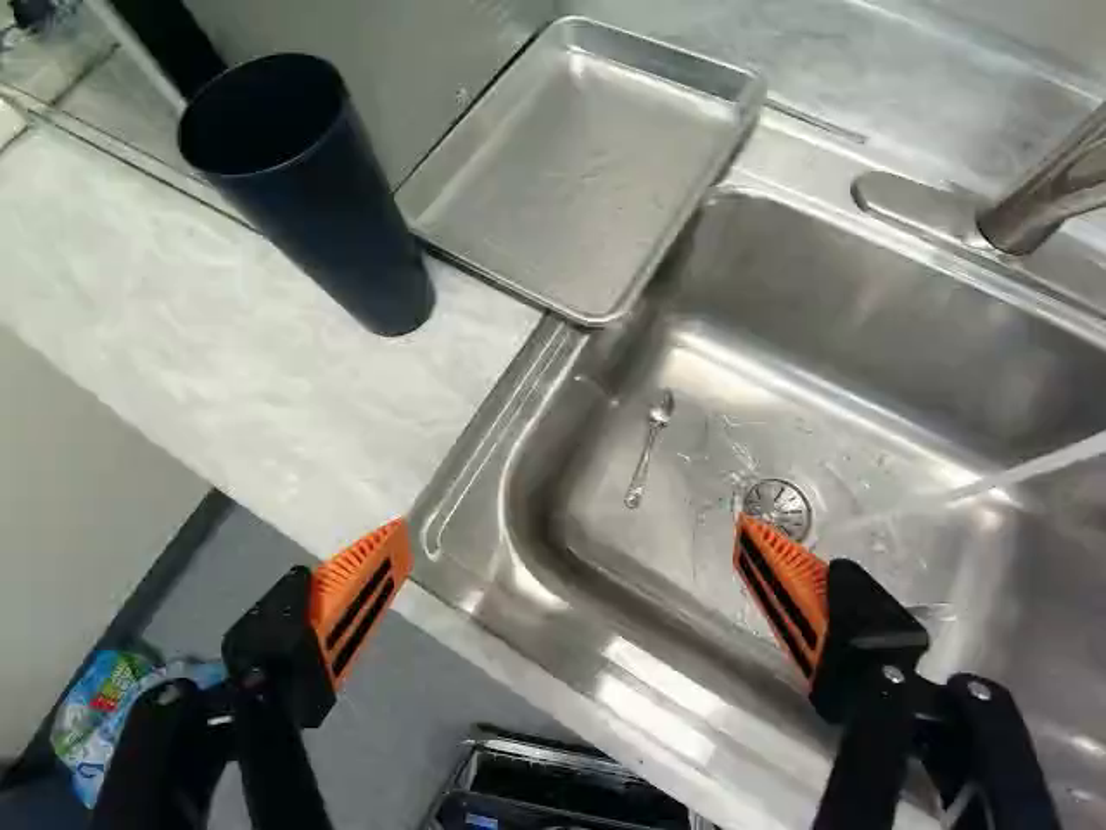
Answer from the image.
How far from the tall dark blue cup near (324, 196) is the sink near (830, 344) in centimeters? Answer in a sentence.
Answer: distance from the sink near (830, 344) to the tall dark blue cup near (324, 196) is roughly 49.1 cm
How wide is the tall dark blue cup near (324, 196) from the gripper's point of view in centimeters? Answer in a sentence.
Answer: The width of the tall dark blue cup near (324, 196) is 7.7 cm.
I need to know which is nearer the camera, the small spoon near (650, 450) or the tall dark blue cup near (324, 196). Answer in a sentence.
Answer: Between the small spoon near (650, 450) and the tall dark blue cup near (324, 196), the one that comes first in depth is the tall dark blue cup.
